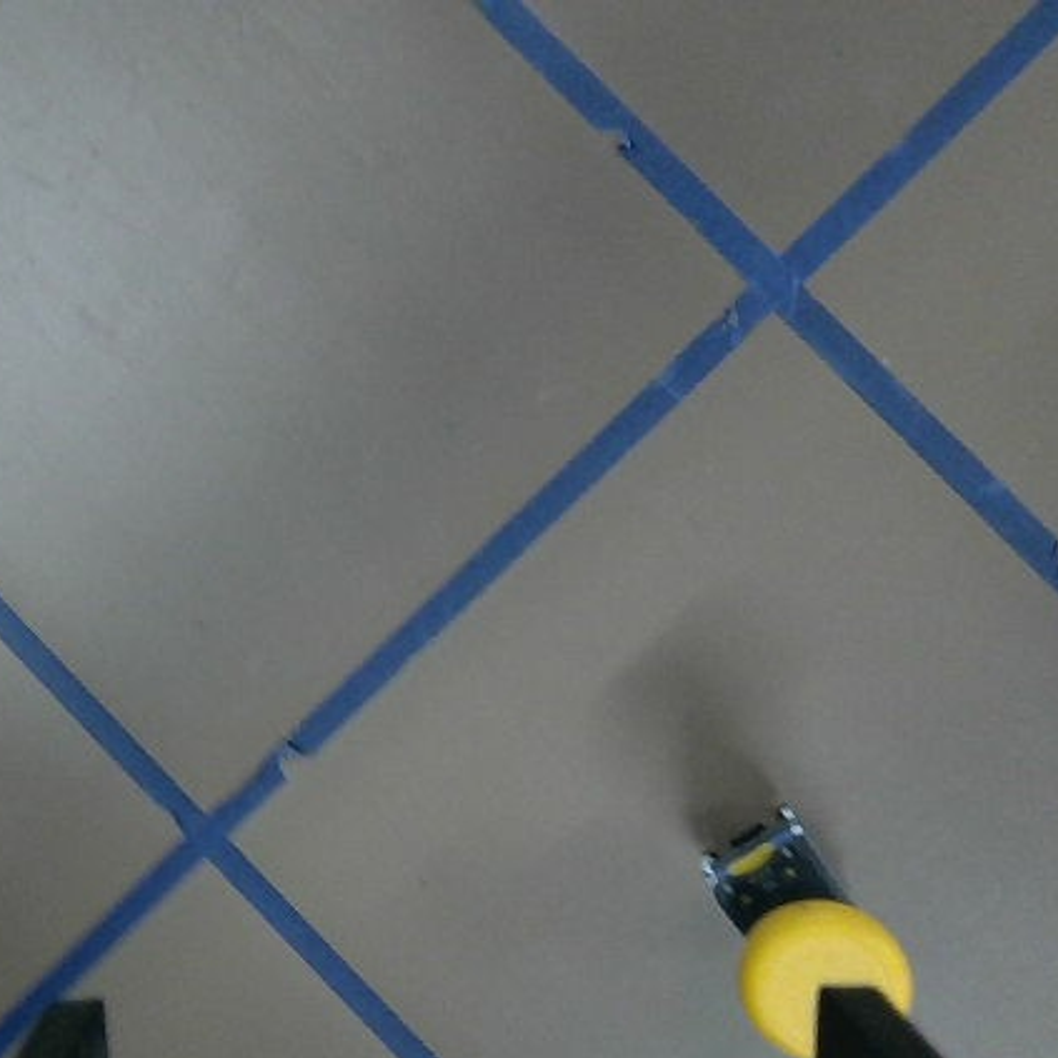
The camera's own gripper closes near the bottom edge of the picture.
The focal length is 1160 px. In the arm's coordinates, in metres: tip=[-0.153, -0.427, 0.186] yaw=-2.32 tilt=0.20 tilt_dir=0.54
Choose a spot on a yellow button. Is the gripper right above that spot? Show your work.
Yellow button: at (809, 944)
Going straight down, the gripper lands at: (534, 752)
Error right in the image ≈ 0.068 m
Error up in the image ≈ -0.035 m
Image right, in the arm's axes = (cos(yaw), sin(yaw)) = (cos(-2.32), sin(-2.32)) = (-0.681, -0.732)
Image up, in the arm's axes = (-sin(yaw), cos(yaw)) = (0.732, -0.681)
Move = error right · image right + error up · image up = 0.068 · (-0.681, -0.732) + (-0.035) · (0.732, -0.681) = (-0.072, -0.026) m
New position = tip + move = (-0.153, -0.427) + (-0.072, -0.026) = (-0.225, -0.453) m
Distance to move = √((-0.072)² + (-0.026)²) = 0.077 m
Lined up (within 0.02 m)? 0.077 ≥ 0.02, so no
